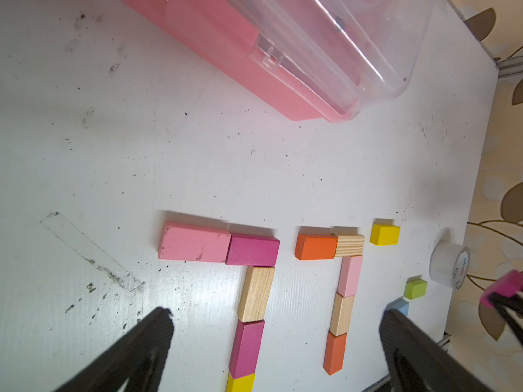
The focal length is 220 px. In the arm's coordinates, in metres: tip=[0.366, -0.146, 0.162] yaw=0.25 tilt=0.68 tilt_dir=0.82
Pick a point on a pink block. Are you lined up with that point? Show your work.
Pink block: pixel (190, 242)
Spot straight below the gripper: (198, 239)
Offset right in the image ≈ -0.007 m
Offset up in the image ≈ -0.002 m
Image right, in the arm's axes = (cos(yaw), sin(yaw)) = (cos(0.25), sin(0.25)) = (0.969, 0.247)
Image up, in the arm's axes = (-sin(yaw), cos(yaw)) = (-0.247, 0.969)
Move = offset right × image right + offset up × image up = -0.007 × (0.969, 0.247) + (-0.002) × (-0.247, 0.969) = (-0.006, -0.004) m
New position = tip + move = (0.366, -0.146) + (-0.006, -0.004) = (0.360, -0.150) m
Distance to move = √((-0.006)² + (-0.004)²) = 0.007 m
Lined up (within 0.02 m)? 0.007 < 0.02, so yes
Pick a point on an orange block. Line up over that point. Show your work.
Orange block: pixel (316, 247)
Spot straight below the gripper: (198, 239)
Offset right in the image ≈ 0.147 m
Offset up in the image ≈ -0.036 m
Image right, in the arm's axes = (cos(yaw), sin(yaw)) = (cos(0.25), sin(0.25)) = (0.969, 0.247)
Image up, in the arm's axes = (-sin(yaw), cos(yaw)) = (-0.247, 0.969)
Move = offset right × image right + offset up × image up = 0.147 × (0.969, 0.247) + (-0.036) × (-0.247, 0.969) = (0.151, 0.001) m
New position = tip + move = (0.366, -0.146) + (0.151, 0.001) = (0.517, -0.145) m
Distance to move = √(0.151² + 0.001²) = 0.151 m
Lined up before moving (within 0.02 m)? 0.151 ≥ 0.02, so no
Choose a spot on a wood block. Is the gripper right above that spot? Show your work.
Wood block: pixel (258, 282)
Spot straight below the gripper: (198, 239)
Offset right in the image ≈ 0.062 m
Offset up in the image ≈ -0.058 m
Image right, in the arm's axes = (cos(yaw), sin(yaw)) = (cos(0.25), sin(0.25)) = (0.969, 0.247)
Image up, in the arm's axes = (-sin(yaw), cos(yaw)) = (-0.247, 0.969)
Move = offset right × image right + offset up × image up = 0.062 × (0.969, 0.247) + (-0.058) × (-0.247, 0.969) = (0.074, -0.041) m
New position = tip + move = (0.366, -0.146) + (0.074, -0.041) = (0.440, -0.187) m
Distance to move = √(0.074² + (-0.041)²) = 0.085 m
Lined up (within 0.02 m)? 0.085 ≥ 0.02, so no
